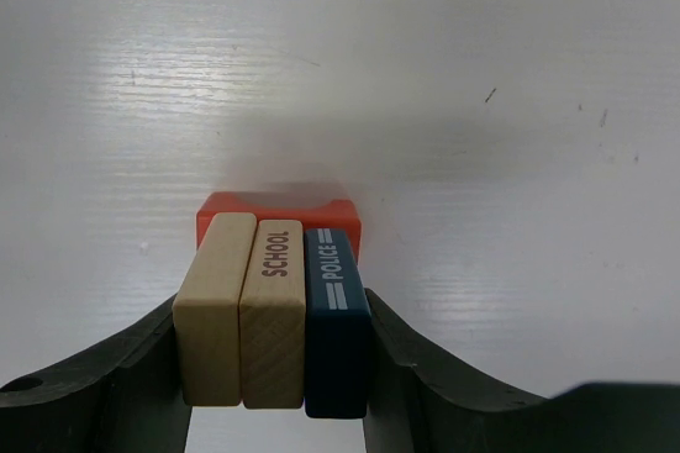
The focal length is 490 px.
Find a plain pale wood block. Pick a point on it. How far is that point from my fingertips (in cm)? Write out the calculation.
Where the fingertips would meet: at (278, 299), depth ≈ 14.9 cm
Plain pale wood block: at (205, 309), depth ≈ 10.7 cm
Forward = object depth - fingertip depth = 10.7 - 14.9 = -4.2 cm
Right of the fingertips ≈ -1.4 cm
Down from the fingertips ≈ -0.3 cm
Straight-line distance = √(forward² + right² + down²) = √((-4.2)² + (-1.4)² + (-0.3)²) = 4.4 cm
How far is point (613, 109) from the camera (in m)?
0.188
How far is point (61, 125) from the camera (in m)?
0.190
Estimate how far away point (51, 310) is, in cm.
21.7
